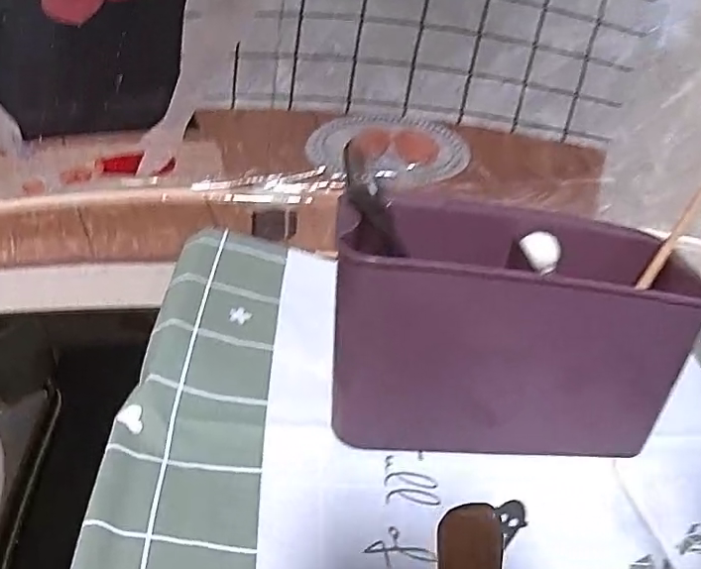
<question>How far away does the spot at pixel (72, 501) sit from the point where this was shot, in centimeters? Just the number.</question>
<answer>26.0</answer>
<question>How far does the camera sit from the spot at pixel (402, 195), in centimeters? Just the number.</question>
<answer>33.5</answer>
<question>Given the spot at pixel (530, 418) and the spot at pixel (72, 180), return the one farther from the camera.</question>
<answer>spot at pixel (72, 180)</answer>
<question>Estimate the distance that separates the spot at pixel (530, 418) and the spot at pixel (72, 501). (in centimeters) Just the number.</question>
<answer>23.4</answer>
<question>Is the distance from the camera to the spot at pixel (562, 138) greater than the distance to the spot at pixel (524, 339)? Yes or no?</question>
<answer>yes</answer>
